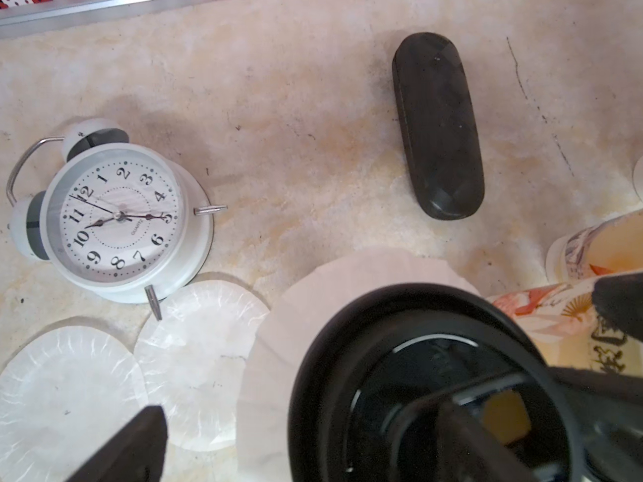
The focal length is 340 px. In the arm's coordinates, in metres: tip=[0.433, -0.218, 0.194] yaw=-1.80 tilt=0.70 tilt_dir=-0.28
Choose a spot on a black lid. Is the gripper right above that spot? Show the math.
Black lid: pixel (375, 347)
Where the gripper would land: (299, 420)
Gap right in the picture ≈ 0.021 m
Gap up in the picture ≈ 0.019 m
Picture right, in the arm's axes = (cos(yaw), sin(yaw)) = (cos(-1.80), sin(-1.80)) = (-0.227, -0.974)
Picture up, in the arm's axes = (-sin(yaw), cos(yaw)) = (0.974, -0.227)
Move = gap right × picture right + gap up × picture up = 0.021 × (-0.227, -0.974) + 0.019 × (0.974, -0.227) = (0.014, -0.025) m
Target = tip + move = (0.433, -0.218) + (0.014, -0.025) = (0.447, -0.243) m
Distance to move = √(0.014² + (-0.025)²) = 0.029 m
Lined up (within 0.02 m)? 0.029 ≥ 0.02, so no
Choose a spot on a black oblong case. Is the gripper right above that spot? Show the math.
Black oblong case: pixel (436, 125)
Where the gripper would land: (299, 420)
Gap right in the picture ≈ 0.121 m
Gap up in the picture ≈ 0.173 m
Picture right, in the arm's axes = (cos(yaw), sin(yaw)) = (cos(-1.80), sin(-1.80)) = (-0.227, -0.974)
Picture up, in the arm's axes = (-sin(yaw), cos(yaw)) = (0.974, -0.227)
Move = gap right × picture right + gap up × picture up = 0.121 × (-0.227, -0.974) + 0.173 × (0.974, -0.227) = (0.141, -0.157) m
Target = tip + move = (0.433, -0.218) + (0.141, -0.157) = (0.574, -0.375) m
Distance to move = √(0.141² + (-0.157)²) = 0.211 m
Lined up (within 0.02 m)? 0.211 ≥ 0.02, so no
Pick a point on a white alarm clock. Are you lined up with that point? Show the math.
White alarm clock: pixel (122, 221)
Where the gripper would land: (299, 420)
Gap right in the picture ≈ -0.124 m
Gap up in the picture ≈ 0.093 m
Picture right, in the arm's axes = (cos(yaw), sin(yaw)) = (cos(-1.80), sin(-1.80)) = (-0.227, -0.974)
Picture up, in the arm's axes = (-sin(yaw), cos(yaw)) = (0.974, -0.227)
Move = gap right × picture right + gap up × picture up = -0.124 × (-0.227, -0.974) + 0.093 × (0.974, -0.227) = (0.119, 0.100) m
Target = tip + move = (0.433, -0.218) + (0.119, 0.100) = (0.552, -0.118) m
Distance to move = √(0.119² + 0.100²) = 0.155 m
Lined up (within 0.02 m)? 0.155 ≥ 0.02, so no
